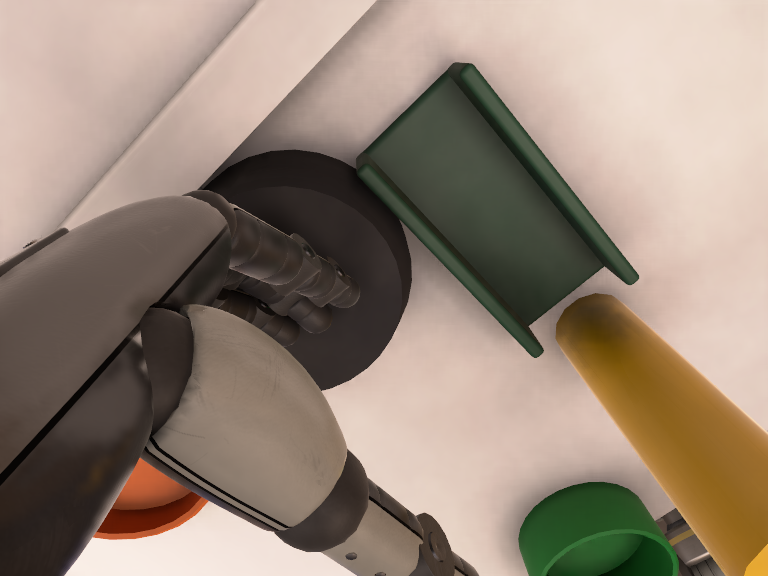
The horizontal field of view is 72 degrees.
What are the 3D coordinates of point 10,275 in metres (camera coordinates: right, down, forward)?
(-0.048, -0.002, 0.068)

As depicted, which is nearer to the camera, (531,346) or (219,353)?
(219,353)

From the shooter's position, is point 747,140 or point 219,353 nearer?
point 219,353

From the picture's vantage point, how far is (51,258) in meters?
0.072

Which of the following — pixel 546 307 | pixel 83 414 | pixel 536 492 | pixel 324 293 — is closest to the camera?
pixel 83 414

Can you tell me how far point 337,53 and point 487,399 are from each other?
0.568 ft

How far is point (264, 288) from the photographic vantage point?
0.169 metres

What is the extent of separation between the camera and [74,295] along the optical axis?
66mm

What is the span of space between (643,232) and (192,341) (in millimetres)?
215

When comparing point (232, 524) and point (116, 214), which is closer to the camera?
point (116, 214)

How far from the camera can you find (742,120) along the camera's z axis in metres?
0.217

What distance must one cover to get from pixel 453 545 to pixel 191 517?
0.147 meters

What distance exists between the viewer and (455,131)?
0.205m

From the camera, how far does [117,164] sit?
18.4cm

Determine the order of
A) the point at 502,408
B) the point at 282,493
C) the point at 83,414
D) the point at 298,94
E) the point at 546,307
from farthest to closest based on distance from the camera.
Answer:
the point at 502,408 > the point at 546,307 > the point at 298,94 > the point at 282,493 > the point at 83,414

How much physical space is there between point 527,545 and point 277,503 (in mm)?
255

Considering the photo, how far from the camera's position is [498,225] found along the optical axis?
0.222m

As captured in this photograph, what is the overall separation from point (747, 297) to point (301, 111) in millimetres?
222

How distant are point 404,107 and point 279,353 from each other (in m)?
0.149

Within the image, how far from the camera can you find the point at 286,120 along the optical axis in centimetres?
20.5

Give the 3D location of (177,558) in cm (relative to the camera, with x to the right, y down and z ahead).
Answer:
(-11.5, 15.1, 29.5)

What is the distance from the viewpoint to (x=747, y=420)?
0.161m

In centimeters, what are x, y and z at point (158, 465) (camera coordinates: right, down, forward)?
(-3.2, 2.5, 7.6)
